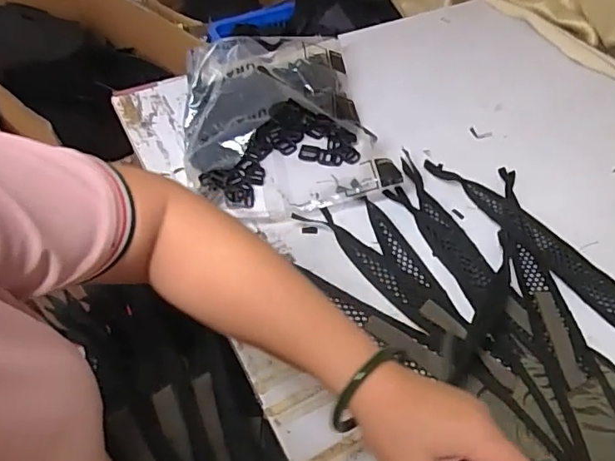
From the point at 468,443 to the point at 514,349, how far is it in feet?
0.83

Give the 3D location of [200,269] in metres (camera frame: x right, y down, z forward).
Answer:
(-0.075, 0.027, 0.373)

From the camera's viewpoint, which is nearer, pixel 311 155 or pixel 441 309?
pixel 441 309

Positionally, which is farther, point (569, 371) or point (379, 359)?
point (569, 371)

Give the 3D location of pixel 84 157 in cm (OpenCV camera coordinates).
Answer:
(-14.9, -4.9, 36.0)

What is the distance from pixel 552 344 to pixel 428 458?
0.30m

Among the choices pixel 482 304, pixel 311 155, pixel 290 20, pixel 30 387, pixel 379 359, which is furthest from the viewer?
pixel 290 20

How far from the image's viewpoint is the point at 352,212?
674 mm

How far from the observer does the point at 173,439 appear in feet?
1.51

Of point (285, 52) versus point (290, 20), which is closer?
point (285, 52)

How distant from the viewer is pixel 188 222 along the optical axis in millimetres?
382

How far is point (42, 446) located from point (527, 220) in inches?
22.30

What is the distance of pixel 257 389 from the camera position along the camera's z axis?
52.2cm

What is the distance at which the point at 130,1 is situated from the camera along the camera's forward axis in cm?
127.9

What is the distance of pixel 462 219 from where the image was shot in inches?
26.29

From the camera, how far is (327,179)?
71.7 centimetres

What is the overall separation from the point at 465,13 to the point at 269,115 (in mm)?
559

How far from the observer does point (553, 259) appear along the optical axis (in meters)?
0.62

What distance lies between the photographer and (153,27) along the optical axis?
1283mm

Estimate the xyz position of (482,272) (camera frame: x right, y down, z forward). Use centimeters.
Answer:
(20.5, 4.9, 60.0)

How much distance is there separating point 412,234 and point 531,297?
0.519 ft

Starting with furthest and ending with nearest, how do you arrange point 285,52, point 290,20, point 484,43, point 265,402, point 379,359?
point 290,20
point 484,43
point 285,52
point 265,402
point 379,359

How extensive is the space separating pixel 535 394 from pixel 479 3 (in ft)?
2.63
